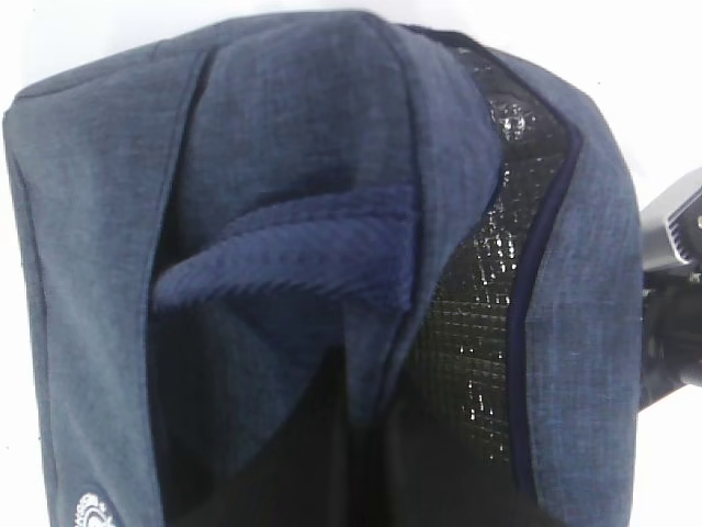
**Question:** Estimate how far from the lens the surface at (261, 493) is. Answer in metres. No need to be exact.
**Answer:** Roughly 0.07 m.

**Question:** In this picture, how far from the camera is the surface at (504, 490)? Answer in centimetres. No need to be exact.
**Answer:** Roughly 7 cm.

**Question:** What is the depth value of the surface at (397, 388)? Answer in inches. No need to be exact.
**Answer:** Roughly 4 in.

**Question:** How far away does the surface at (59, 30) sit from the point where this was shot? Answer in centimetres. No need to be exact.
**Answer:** Roughly 26 cm.

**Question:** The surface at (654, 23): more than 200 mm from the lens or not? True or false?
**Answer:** True.

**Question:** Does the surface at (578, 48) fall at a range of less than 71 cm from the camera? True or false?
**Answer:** True.

